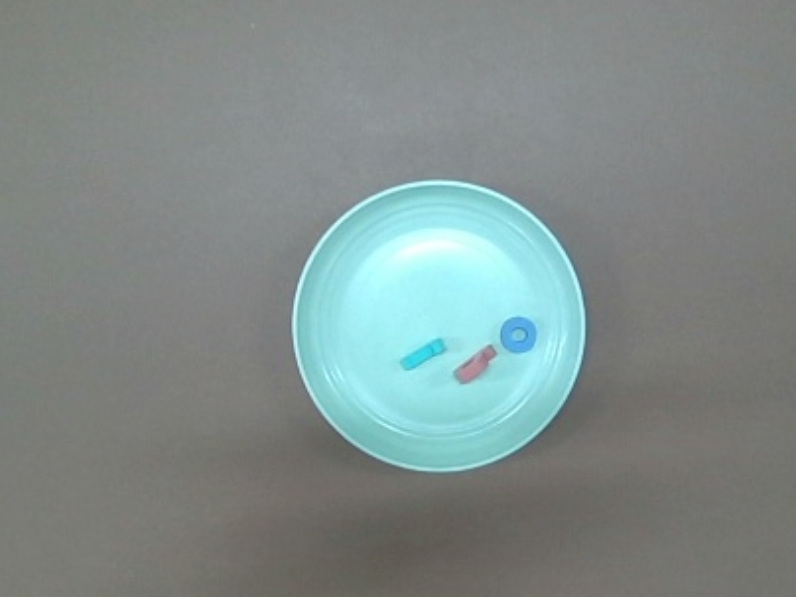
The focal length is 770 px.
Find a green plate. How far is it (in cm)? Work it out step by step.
Pixel: (402, 270)
Edges: (292, 327), (586, 327)
Size in the image = 586 − 292 = 294 px
Actual size ≈ 19.7 cm
Distance = focal length × actual size / size in the image = 770 × 19.7 / 294 = 51.6 cm
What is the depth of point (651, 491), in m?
0.56
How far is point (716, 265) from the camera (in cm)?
53.3
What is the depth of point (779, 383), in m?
0.55
